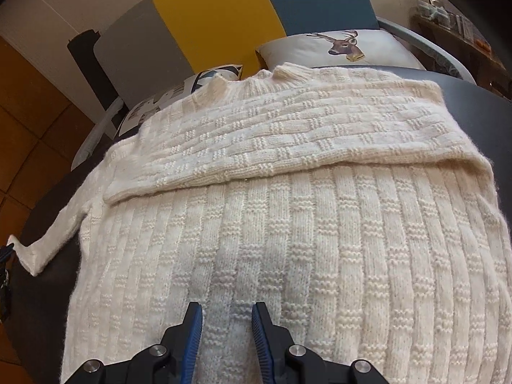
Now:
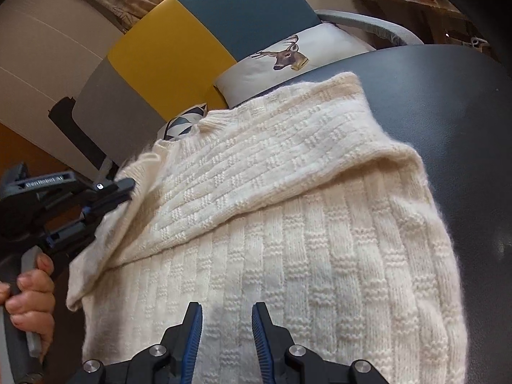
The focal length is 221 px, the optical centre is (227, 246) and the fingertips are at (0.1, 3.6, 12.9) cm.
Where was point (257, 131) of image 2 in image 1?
[352, 94]
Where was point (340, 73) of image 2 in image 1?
[428, 81]
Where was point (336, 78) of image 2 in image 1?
[427, 83]
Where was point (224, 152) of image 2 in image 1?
[317, 100]
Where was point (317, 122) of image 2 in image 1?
[417, 111]
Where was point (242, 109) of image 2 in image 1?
[326, 71]
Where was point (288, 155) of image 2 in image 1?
[393, 126]
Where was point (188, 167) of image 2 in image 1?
[268, 103]
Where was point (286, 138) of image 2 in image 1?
[387, 112]
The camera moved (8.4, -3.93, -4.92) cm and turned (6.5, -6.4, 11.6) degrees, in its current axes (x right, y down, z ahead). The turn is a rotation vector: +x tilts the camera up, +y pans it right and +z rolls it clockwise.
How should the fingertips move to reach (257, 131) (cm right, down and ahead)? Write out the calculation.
In image 1: (352, 94)
Lens distortion: too large to triangulate
Depth ≈ 21.5 cm
Right of the camera ≈ 3.2 cm
Down from the camera ≈ -12.5 cm
Offset = (right, down, depth) - fingertips = (3.2, -12.5, 21.5) - (0.1, 3.6, 12.9) = (3.1, -16.1, 8.6) cm
Between the fingers? no
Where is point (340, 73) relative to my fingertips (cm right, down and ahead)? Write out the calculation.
In image 1: (428, 81)
Lens distortion: too large to triangulate
Depth ≈ 15.8 cm
Right of the camera ≈ 12.2 cm
Down from the camera ≈ -18.5 cm
Offset = (right, down, depth) - fingertips = (12.2, -18.5, 15.8) - (0.1, 3.6, 12.9) = (12.1, -22.1, 2.9) cm
Between the fingers? no
